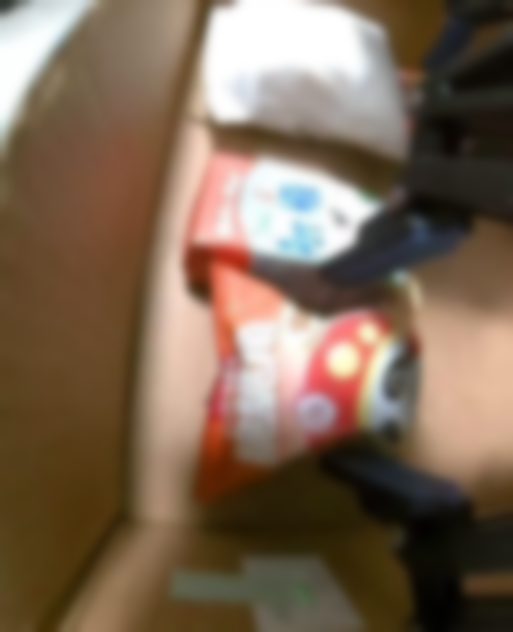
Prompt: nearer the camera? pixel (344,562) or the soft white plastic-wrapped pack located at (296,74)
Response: pixel (344,562)

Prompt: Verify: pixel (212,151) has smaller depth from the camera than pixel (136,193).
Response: no

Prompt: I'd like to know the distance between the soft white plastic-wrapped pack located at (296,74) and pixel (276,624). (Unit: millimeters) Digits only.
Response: 204

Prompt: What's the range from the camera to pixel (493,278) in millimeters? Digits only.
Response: 184

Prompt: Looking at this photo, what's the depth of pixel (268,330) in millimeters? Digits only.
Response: 111

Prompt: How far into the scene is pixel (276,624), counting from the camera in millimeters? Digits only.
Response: 62

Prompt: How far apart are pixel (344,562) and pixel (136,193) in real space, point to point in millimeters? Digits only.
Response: 150

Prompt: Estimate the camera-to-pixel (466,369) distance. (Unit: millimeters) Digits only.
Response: 162

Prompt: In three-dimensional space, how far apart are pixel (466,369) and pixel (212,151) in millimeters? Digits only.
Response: 171

